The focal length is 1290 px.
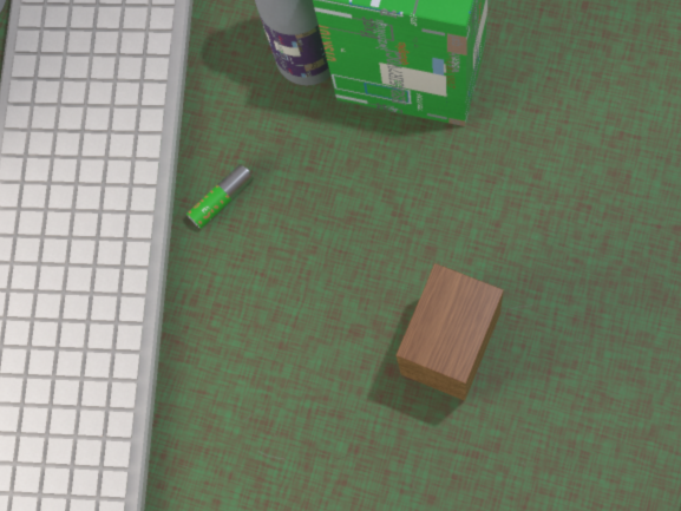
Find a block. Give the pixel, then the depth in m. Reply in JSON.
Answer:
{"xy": [450, 331], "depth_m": 0.773}

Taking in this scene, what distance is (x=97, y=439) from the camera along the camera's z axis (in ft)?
2.735

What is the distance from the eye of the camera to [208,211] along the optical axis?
34.15 inches

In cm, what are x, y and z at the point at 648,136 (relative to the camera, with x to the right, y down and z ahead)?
(20.8, -8.0, 86.7)

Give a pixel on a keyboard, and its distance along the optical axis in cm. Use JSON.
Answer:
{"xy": [71, 266], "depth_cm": 86.5}

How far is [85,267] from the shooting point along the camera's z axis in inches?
34.02

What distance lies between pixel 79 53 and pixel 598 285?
392 mm

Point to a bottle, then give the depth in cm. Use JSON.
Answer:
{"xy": [290, 11], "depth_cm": 79.4}

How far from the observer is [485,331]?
30.37 inches

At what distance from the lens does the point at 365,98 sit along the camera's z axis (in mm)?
876

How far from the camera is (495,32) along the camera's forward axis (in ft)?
2.940

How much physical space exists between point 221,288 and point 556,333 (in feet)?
0.736

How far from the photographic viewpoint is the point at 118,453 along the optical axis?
82.7 centimetres

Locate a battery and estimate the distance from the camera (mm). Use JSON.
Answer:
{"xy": [220, 196], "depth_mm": 868}

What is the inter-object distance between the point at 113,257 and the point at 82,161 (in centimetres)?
7.4

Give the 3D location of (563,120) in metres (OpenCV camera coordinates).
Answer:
(0.152, -0.092, 0.875)

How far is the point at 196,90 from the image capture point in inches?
35.63
